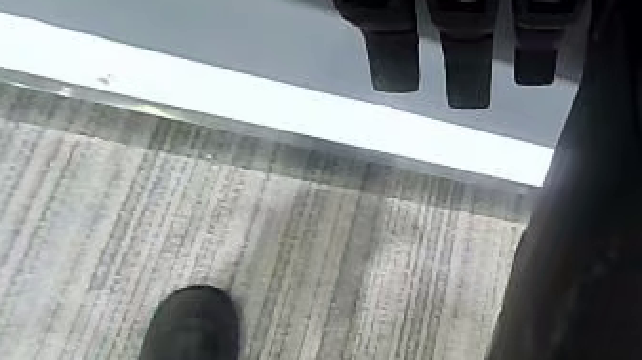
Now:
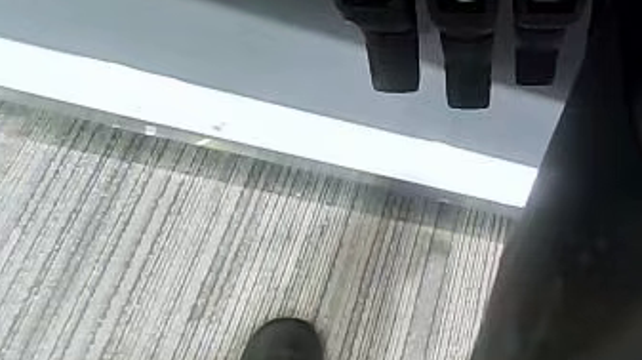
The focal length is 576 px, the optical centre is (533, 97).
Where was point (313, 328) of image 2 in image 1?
[228, 296]
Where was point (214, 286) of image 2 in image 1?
[116, 254]
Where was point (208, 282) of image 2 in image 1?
[109, 250]
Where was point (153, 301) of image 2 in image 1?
[47, 271]
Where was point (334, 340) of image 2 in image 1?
[251, 307]
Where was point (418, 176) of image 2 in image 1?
[340, 135]
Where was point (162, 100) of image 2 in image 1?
[47, 51]
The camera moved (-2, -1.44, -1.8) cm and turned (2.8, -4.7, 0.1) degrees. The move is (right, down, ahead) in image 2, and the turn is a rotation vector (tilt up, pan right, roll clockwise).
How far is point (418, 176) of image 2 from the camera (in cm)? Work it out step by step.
In image 1: (340, 135)
Lens distortion: small
Corrected for the turn = (340, 135) rotated by (-2.8, 4.7, -0.1) degrees = (391, 162)
Disparity in x = 391 − 418 = -27 px
Pixels from centre = 391 − 533 = -142 px
Depth = (focal length × move right − pixels from centre × move ahead) / disparity = (576 × (-2) − (-142) × (-1.8)) / (-27) = (-1152 − 255.6) / (-27) = -1407.6 / (-27) = 52.1 cm
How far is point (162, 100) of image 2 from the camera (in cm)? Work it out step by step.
In image 1: (47, 51)
Lens distortion: small
Corrected for the turn = (47, 51) rotated by (-2.8, 4.7, -0.1) degrees = (124, 82)
Disparity in x = 124 − 162 = -38 px
Pixels from centre = 124 − 533 = -409 px
Depth = (focal length × move right − pixels from centre × move ahead) / disparity = (576 × (-2) − (-409) × (-1.8)) / (-38) = (-1152 − 736.2) / (-38) = -1888.2 / (-38) = 49.7 cm
